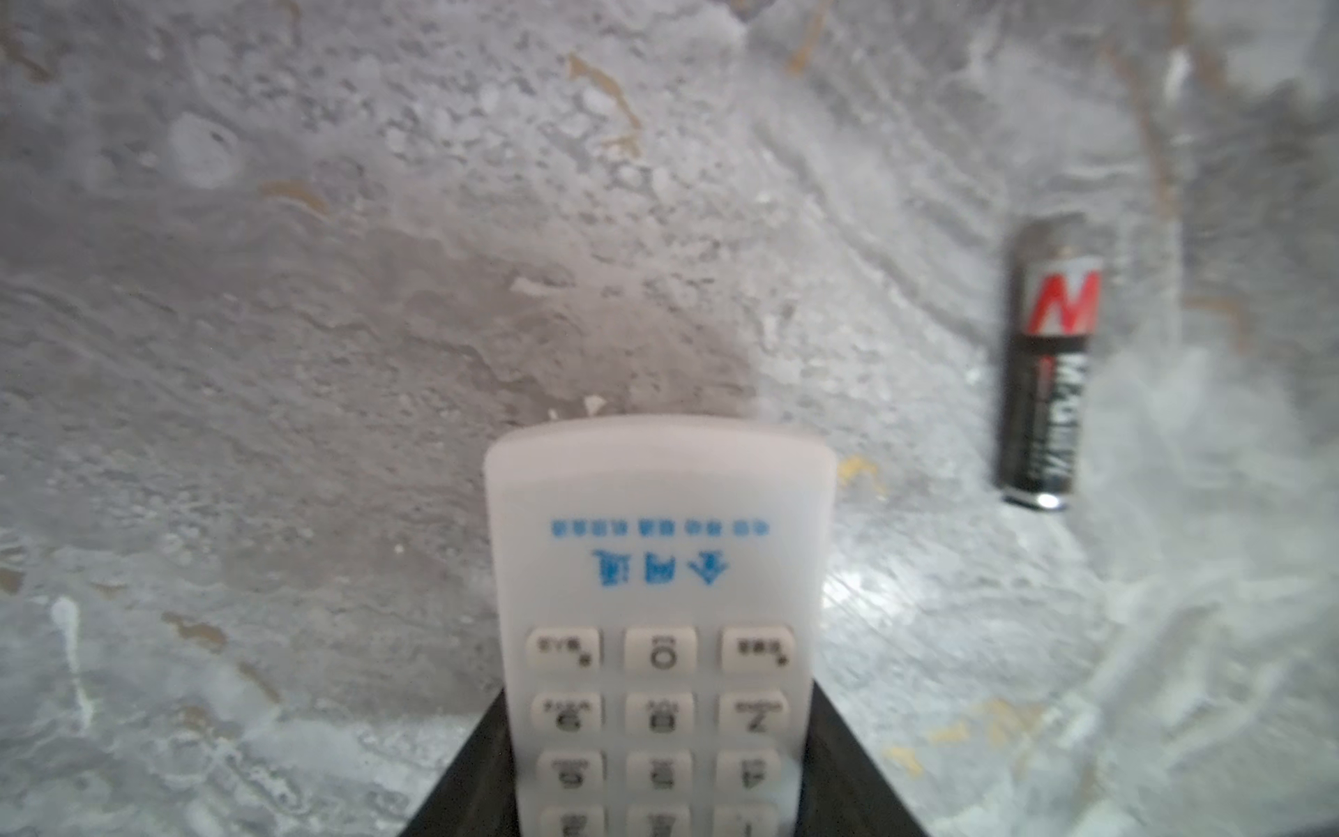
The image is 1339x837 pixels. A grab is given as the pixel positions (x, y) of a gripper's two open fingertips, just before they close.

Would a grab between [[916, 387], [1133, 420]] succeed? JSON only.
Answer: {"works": true}

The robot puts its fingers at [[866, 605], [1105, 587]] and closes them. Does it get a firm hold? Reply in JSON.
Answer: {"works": false, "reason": "misses"}

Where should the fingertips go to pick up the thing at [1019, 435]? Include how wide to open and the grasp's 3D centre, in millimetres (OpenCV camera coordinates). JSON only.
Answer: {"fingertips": [[948, 393], [1110, 377]], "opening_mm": 31, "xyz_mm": [70, -8, 88]}

